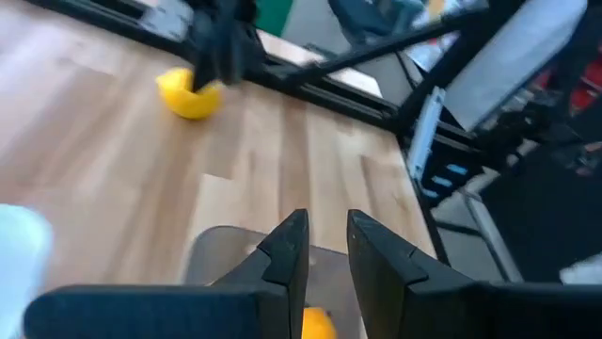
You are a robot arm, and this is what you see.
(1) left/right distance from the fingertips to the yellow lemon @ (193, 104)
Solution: 140 millimeters to the left.
